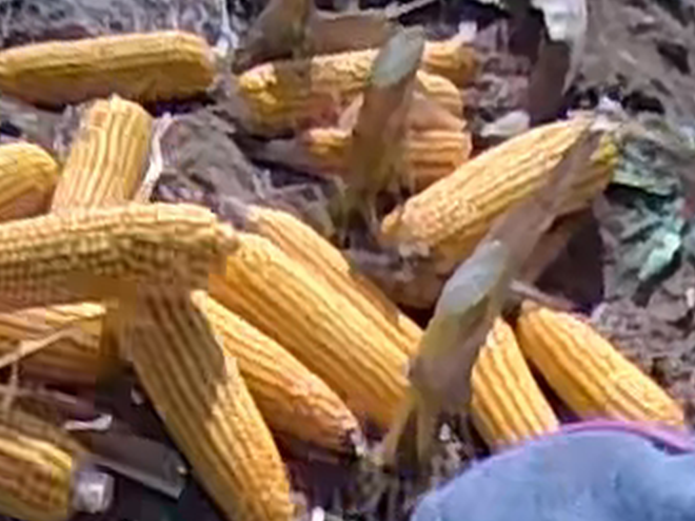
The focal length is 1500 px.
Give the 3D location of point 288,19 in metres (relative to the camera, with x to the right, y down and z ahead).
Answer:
(-0.055, -0.218, 1.389)

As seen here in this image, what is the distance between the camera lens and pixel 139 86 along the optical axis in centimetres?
129.8

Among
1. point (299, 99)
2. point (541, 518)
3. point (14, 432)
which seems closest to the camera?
point (541, 518)

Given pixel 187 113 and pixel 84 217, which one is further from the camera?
pixel 187 113

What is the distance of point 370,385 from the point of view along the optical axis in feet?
3.332

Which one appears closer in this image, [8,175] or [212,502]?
[212,502]

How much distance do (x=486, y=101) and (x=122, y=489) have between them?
0.609m

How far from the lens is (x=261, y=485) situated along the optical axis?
0.926 meters

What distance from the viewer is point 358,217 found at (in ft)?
3.804

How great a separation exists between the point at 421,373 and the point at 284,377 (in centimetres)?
11.8

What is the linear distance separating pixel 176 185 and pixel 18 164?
144 millimetres

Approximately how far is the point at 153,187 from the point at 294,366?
25.8 cm

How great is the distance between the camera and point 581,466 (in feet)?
1.116

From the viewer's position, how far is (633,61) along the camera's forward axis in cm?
141.6

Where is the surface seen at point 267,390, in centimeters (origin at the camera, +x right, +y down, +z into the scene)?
(-5.3, 8.7, 100.2)

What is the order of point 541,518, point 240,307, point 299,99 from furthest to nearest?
point 299,99, point 240,307, point 541,518

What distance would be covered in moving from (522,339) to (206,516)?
0.934 ft

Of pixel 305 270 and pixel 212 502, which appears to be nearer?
pixel 212 502

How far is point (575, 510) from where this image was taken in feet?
1.088

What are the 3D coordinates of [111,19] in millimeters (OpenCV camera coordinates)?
(-223, -227, 1425)

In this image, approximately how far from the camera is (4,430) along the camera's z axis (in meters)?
0.891

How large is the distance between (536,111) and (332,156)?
0.185m

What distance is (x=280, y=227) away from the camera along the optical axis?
44.36 inches
